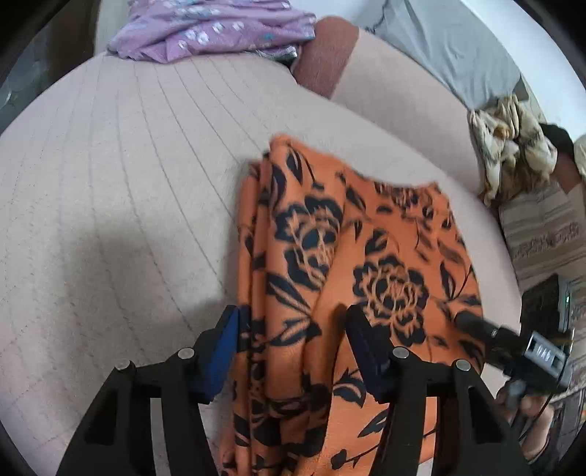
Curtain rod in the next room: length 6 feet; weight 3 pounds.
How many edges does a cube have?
Twelve edges
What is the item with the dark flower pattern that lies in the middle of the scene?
It is a piece of patterned fabric, apparently a folded or crumpled garment.
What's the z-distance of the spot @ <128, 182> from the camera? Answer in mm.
142 mm.
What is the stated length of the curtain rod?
6 feet
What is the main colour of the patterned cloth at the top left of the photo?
Light purple
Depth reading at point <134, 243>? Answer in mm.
126 mm.
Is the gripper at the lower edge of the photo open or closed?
The gripper is open, with a gap between its two black fingers.
